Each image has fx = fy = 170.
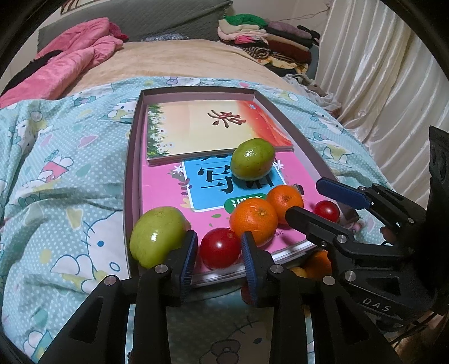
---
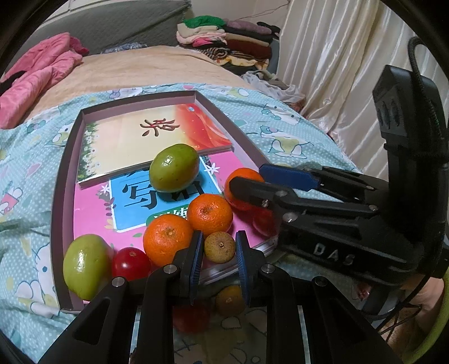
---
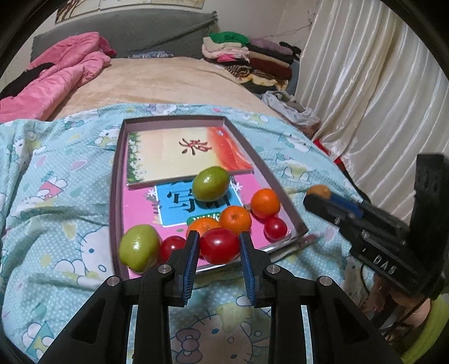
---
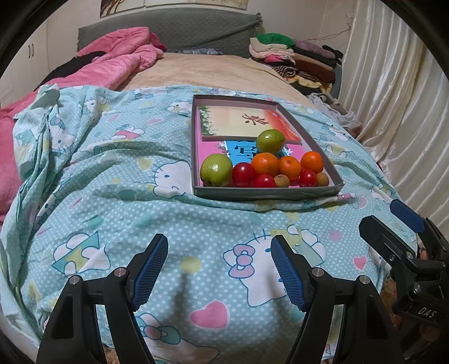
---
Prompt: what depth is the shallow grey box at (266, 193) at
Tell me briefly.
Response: It's about 0.200 m away.

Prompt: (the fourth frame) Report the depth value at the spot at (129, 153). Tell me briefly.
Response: Estimated at 0.242 m.

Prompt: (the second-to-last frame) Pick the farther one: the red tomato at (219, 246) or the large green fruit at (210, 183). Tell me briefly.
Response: The large green fruit sits farther back.

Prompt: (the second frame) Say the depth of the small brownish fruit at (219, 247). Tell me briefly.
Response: Somewhere near 0.111 m.

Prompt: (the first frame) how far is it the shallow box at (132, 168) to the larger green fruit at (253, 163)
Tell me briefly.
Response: Roughly 0.119 m in a straight line.

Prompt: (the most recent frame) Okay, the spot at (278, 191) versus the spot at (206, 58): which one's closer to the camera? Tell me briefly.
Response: the spot at (278, 191)

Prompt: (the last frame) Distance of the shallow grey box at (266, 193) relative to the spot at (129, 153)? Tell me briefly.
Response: Best guess: 0.212 m.

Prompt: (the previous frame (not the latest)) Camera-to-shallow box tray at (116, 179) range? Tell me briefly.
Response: 0.203 m, roughly.

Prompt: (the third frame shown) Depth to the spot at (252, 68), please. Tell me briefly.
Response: Maybe 1.308 m.

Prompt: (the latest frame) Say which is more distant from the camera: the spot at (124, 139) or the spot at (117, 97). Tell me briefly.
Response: The spot at (117, 97).

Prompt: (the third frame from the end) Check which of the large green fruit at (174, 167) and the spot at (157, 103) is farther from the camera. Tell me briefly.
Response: Farther: the spot at (157, 103)

